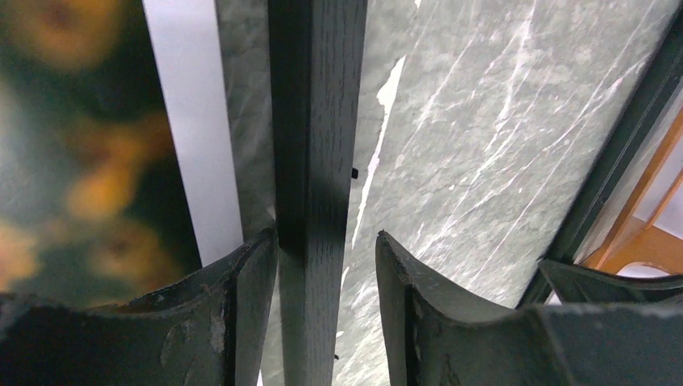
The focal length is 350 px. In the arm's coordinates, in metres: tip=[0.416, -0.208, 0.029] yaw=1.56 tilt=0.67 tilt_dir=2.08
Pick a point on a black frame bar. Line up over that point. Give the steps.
Black frame bar: pixel (653, 92)
Where the gripper would land: (326, 235)
Gap right in the image ≈ 0.323 m
Gap up in the image ≈ 0.014 m
Image right, in the arm's axes = (cos(yaw), sin(yaw)) = (cos(1.56), sin(1.56)) = (0.011, 1.000)
Image up, in the arm's axes = (-sin(yaw), cos(yaw)) = (-1.000, 0.011)
Move = gap right * image right + gap up * image up = 0.323 * (0.011, 1.000) + 0.014 * (-1.000, 0.011) = (-0.010, 0.323) m
New position = tip + move = (0.416, -0.208) + (-0.010, 0.323) = (0.406, 0.115) m
Distance to move = sqrt((-0.010)^2 + 0.323^2) = 0.323 m
Lined up to begin with (within 0.02 m)? 0.323 >= 0.02, so no
